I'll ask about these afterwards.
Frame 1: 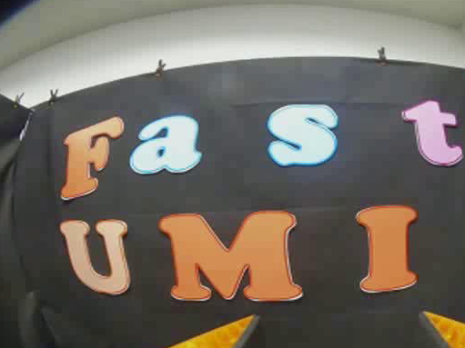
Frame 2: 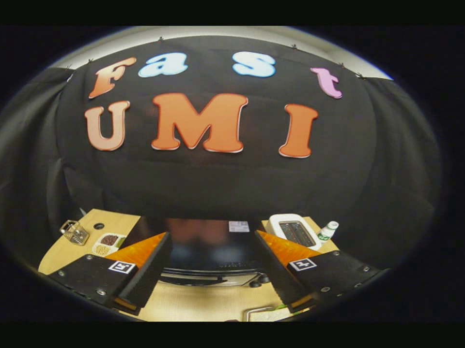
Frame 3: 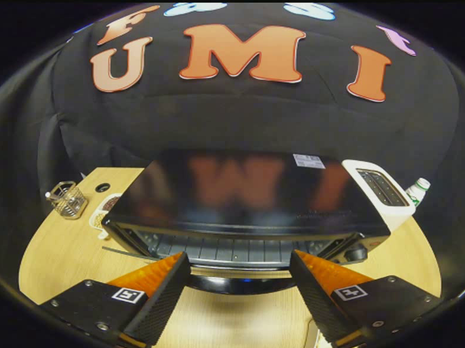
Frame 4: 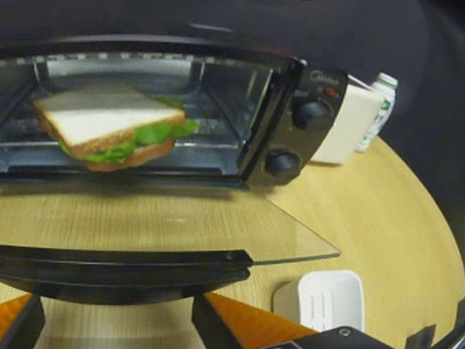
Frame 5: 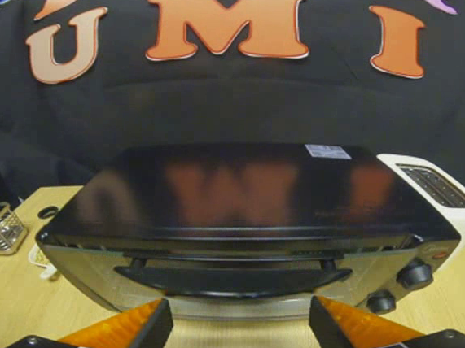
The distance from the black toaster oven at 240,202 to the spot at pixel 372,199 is 4.7in.
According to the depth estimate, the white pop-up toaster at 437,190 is 12.7in from the camera.
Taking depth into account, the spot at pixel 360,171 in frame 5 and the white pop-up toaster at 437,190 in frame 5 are 7.1in apart.
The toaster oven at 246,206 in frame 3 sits 9.1in from the camera.
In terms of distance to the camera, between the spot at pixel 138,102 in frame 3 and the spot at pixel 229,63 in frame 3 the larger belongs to the spot at pixel 138,102 in frame 3.
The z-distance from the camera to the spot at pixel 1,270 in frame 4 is 3.4in.
